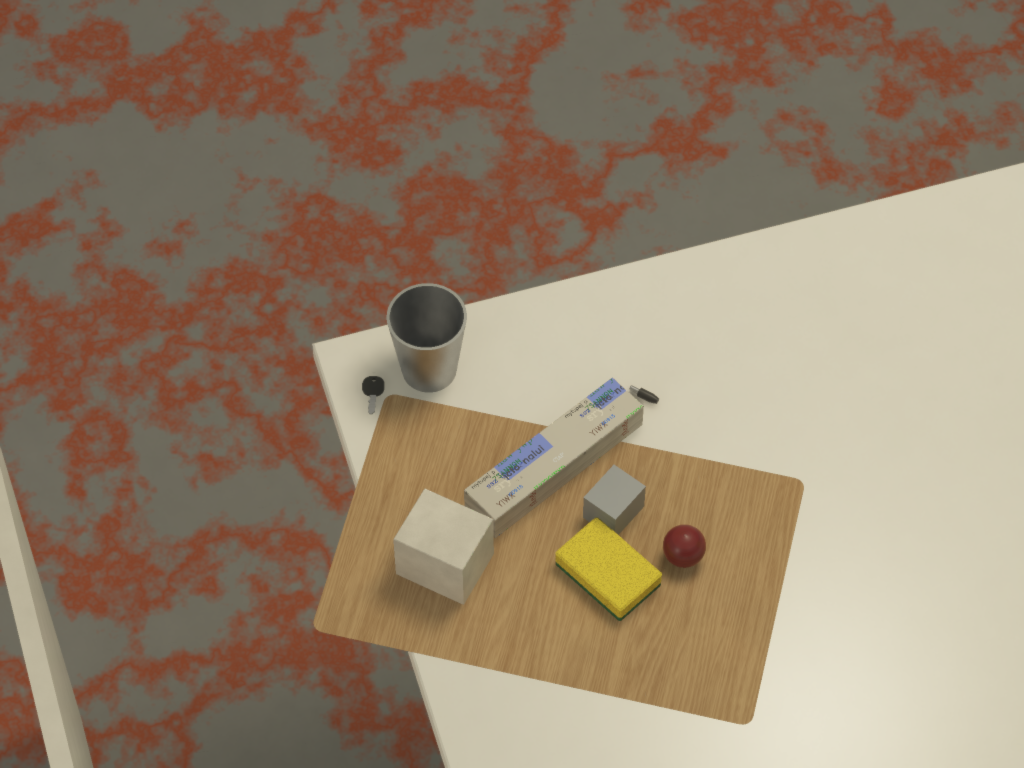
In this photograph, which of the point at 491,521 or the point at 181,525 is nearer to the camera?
the point at 491,521

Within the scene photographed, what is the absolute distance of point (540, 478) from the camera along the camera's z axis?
2.829 metres

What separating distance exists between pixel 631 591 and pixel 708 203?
48.93 inches

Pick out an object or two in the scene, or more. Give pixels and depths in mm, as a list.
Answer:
- key [373, 390]: 2925 mm

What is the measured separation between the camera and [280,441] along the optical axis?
3721 mm

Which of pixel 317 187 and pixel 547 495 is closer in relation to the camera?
pixel 547 495

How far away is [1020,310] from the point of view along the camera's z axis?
9.777 feet

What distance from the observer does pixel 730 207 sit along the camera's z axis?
3920 mm

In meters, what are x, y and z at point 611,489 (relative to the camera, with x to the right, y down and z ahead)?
(0.098, 0.104, 2.819)

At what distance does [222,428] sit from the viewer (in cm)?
373.2

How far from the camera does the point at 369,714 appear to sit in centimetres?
351.1

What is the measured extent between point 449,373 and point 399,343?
81 mm

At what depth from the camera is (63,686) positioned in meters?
3.003

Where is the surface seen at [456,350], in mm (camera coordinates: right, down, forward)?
(-56, -34, 2872)

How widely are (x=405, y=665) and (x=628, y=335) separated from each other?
2.462ft

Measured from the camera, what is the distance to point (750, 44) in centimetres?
407.3

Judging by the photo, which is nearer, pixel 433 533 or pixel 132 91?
pixel 433 533

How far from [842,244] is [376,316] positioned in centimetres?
96.2
